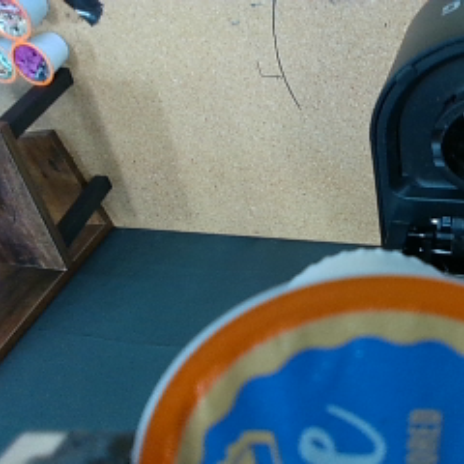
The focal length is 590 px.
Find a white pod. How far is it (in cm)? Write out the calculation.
Pixel: (39, 57)
Edges: (17, 70), (69, 48)
Size in pixels = √((69 − 17)² + (70 − 48)²) = 56 px
True size ≈ 6.0 cm
Distance from the camera = focal length × true size / size in pixels = 590 × 6.0 / 56 = 63.2 cm
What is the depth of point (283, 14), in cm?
56.7
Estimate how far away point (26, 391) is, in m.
0.648
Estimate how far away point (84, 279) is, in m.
0.779
